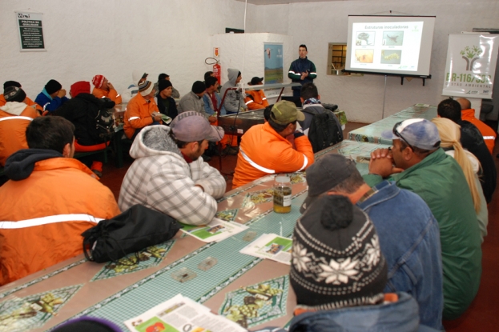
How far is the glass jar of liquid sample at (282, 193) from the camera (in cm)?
219.7
